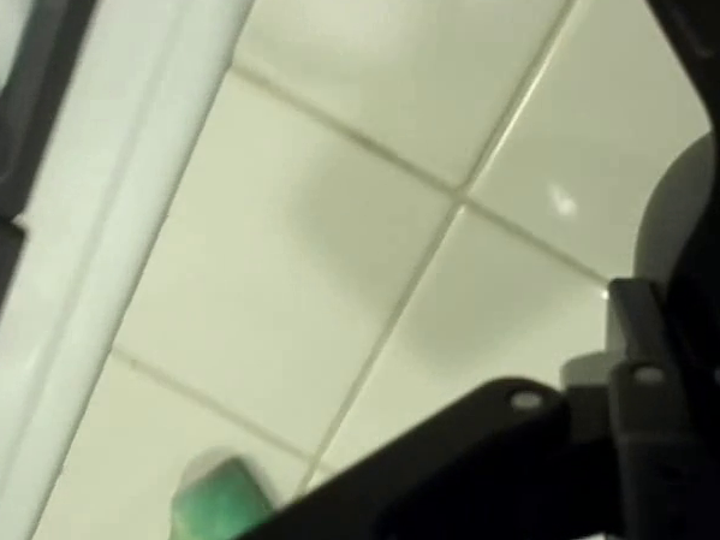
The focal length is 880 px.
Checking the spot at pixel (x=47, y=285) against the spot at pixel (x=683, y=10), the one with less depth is the spot at pixel (x=683, y=10).
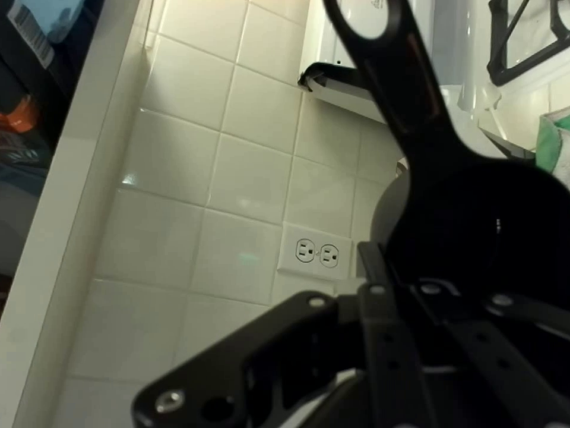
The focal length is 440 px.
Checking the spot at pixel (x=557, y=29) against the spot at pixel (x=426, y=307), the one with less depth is the spot at pixel (x=426, y=307).
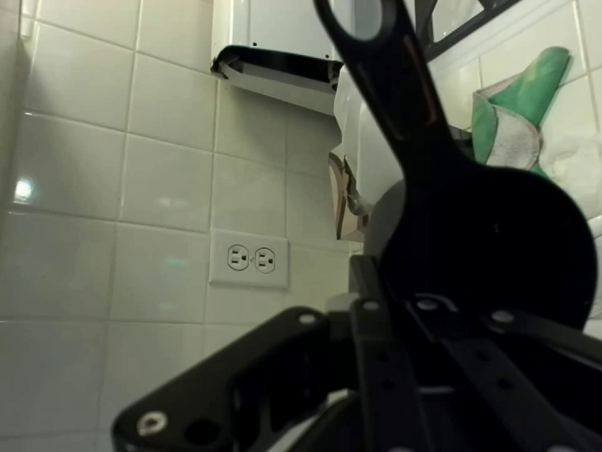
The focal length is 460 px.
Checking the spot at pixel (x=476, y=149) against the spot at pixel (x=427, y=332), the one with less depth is the spot at pixel (x=427, y=332).
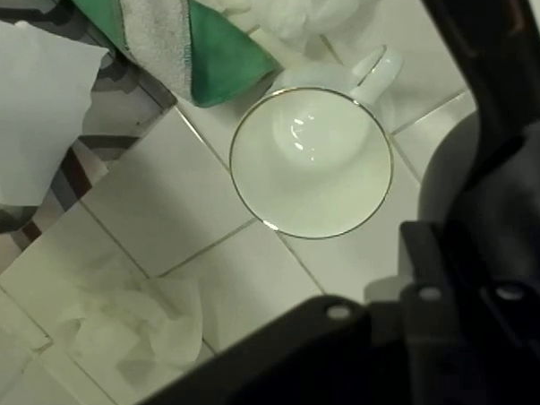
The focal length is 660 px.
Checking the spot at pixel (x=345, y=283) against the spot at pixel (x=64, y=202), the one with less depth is the spot at pixel (x=64, y=202).
